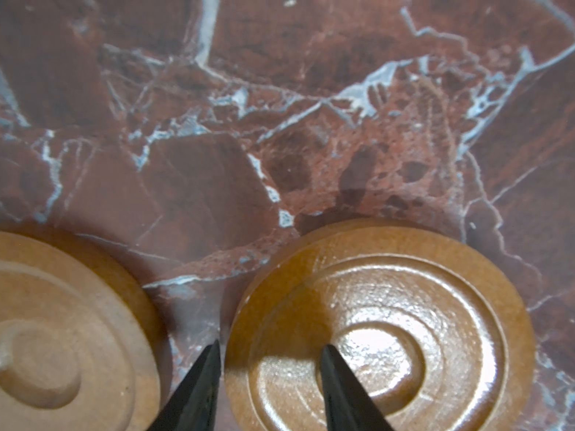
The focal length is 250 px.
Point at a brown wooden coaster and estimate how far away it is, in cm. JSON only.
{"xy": [375, 287], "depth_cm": 8.2}
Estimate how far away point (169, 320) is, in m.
0.10
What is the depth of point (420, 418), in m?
0.09
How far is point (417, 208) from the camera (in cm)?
8.6
